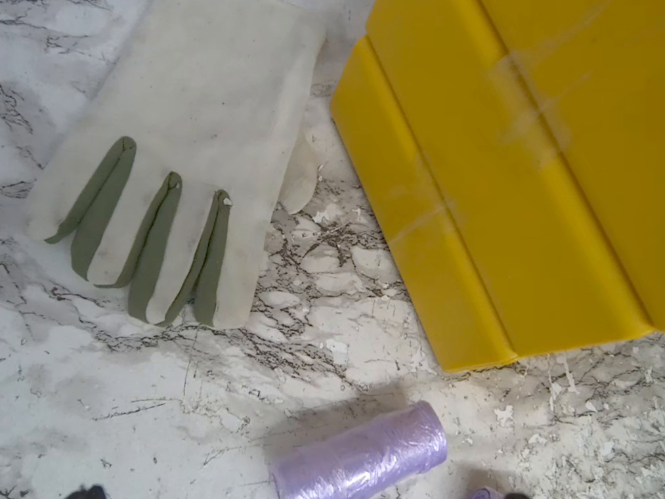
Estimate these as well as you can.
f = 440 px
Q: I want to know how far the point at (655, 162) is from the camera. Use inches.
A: 6.1 in, roughly.
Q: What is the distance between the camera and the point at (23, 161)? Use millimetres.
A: Estimated at 265 mm.
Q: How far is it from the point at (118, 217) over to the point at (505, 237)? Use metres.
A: 0.221 m
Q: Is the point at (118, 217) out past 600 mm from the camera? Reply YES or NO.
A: NO
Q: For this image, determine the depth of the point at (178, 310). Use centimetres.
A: Around 26.1 cm.
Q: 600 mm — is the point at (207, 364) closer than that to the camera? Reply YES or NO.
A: YES
